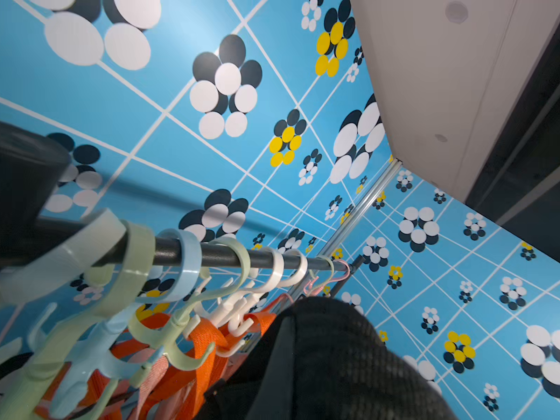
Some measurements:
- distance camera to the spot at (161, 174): 0.361m
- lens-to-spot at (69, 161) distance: 0.092m
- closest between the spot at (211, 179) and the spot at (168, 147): the spot at (168, 147)
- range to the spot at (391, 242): 0.833m
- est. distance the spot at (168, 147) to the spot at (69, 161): 0.271m
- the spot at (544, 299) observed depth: 0.598m
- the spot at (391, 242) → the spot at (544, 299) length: 0.396m
